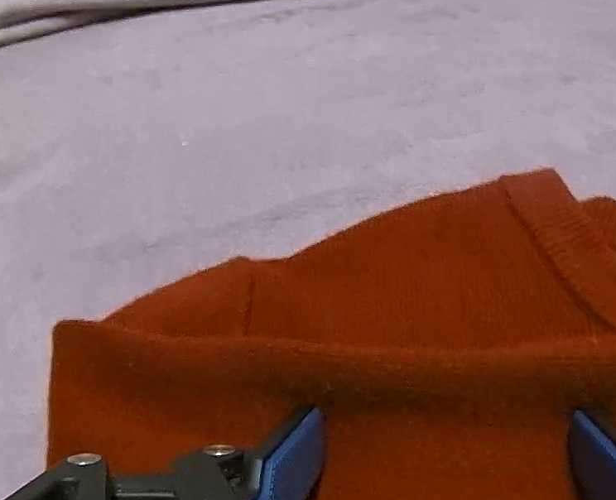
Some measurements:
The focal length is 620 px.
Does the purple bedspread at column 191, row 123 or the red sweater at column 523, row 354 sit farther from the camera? purple bedspread
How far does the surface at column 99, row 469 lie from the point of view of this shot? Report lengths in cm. 9.5
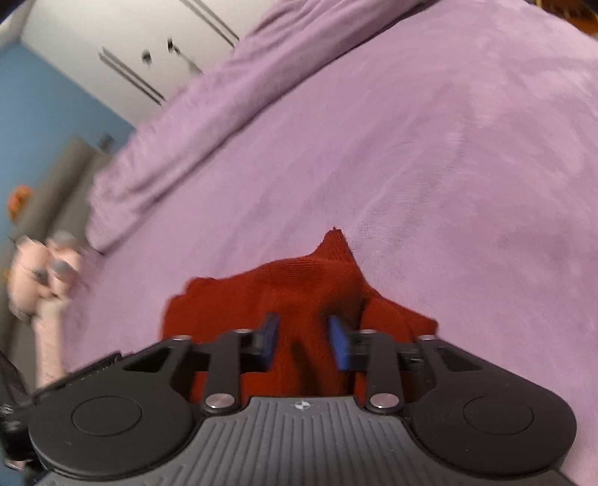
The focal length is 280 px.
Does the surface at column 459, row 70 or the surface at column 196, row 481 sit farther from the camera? surface at column 459, row 70
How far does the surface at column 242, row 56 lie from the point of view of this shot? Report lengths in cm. 60.6
